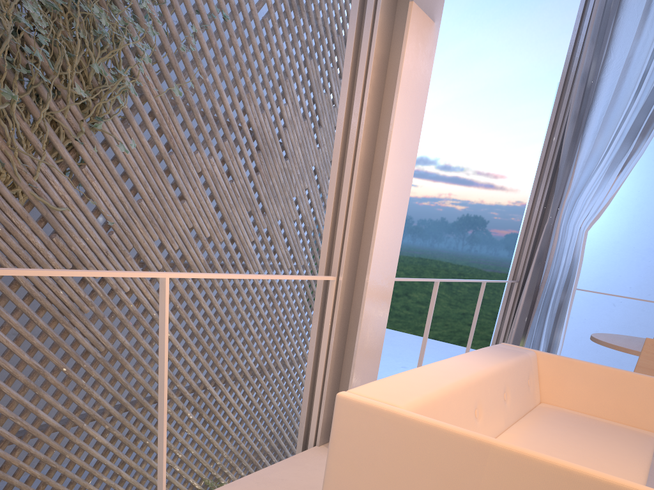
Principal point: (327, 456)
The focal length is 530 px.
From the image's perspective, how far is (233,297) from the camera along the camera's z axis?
11.2ft

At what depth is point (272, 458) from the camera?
454 centimetres

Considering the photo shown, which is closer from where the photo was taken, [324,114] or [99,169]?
[99,169]

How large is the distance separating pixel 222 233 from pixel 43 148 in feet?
3.96

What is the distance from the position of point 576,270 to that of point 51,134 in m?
2.48

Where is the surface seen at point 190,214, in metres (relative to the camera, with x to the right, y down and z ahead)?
(-0.74, -1.32, 2.85)

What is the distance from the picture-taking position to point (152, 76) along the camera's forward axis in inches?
94.8

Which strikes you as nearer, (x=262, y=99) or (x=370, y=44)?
(x=370, y=44)

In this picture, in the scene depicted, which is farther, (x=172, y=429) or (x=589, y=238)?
(x=589, y=238)

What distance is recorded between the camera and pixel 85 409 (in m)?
2.62

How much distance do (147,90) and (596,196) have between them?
219 cm

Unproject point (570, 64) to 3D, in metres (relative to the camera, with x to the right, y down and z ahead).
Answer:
(1.17, -1.88, 2.52)

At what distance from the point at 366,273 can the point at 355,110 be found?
374 mm

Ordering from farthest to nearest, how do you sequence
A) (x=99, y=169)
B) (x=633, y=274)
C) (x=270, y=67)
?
(x=633, y=274) → (x=270, y=67) → (x=99, y=169)

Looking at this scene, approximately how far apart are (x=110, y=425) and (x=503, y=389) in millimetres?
2184

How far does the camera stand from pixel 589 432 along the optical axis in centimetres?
134

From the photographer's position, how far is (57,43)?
1.95 m

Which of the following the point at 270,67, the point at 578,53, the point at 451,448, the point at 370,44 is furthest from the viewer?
the point at 270,67

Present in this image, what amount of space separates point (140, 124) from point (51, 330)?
1090 millimetres

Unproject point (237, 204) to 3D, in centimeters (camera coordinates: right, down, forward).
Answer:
(-54, -152, 317)

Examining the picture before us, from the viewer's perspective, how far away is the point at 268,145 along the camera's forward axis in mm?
3279

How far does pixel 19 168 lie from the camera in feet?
6.60

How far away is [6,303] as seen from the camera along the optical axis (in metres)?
2.18
